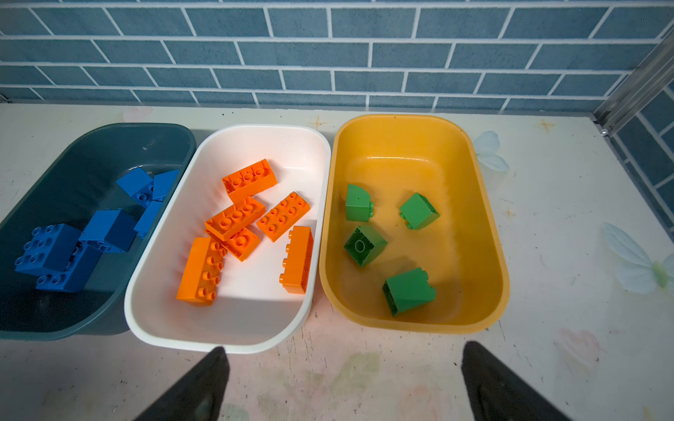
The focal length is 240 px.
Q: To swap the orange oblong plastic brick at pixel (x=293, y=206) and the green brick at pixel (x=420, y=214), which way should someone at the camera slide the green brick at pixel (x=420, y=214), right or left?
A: Left
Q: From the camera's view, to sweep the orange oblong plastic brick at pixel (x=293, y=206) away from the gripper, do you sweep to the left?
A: Yes
